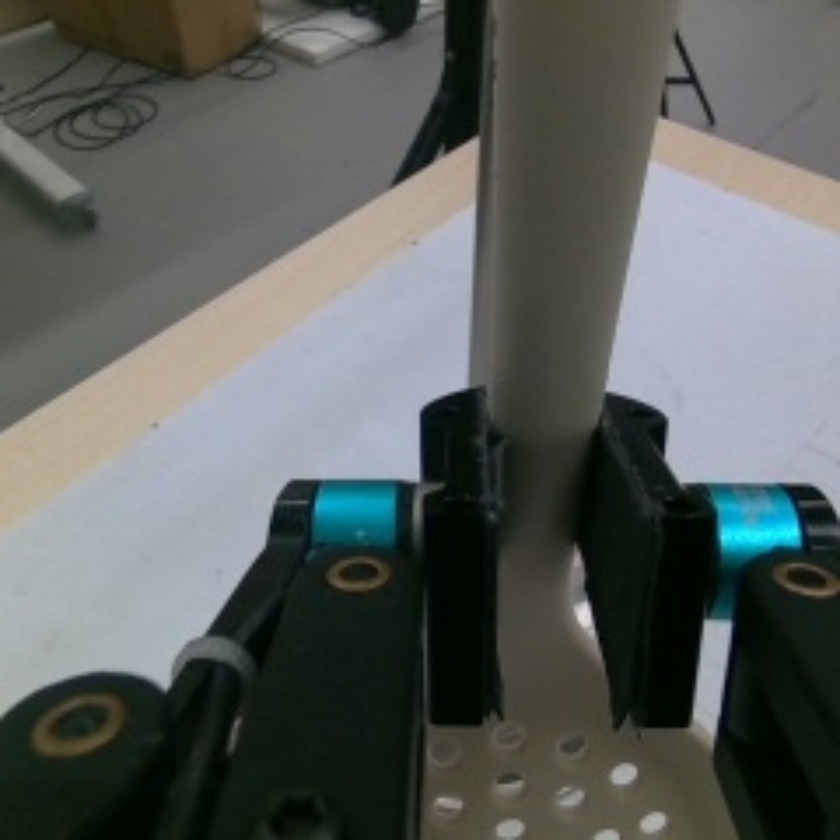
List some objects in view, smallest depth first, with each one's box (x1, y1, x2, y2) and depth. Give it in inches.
1. black cable: [4, 56, 172, 150]; 73.8 in
2. black cable: [217, 7, 371, 80]; 81.6 in

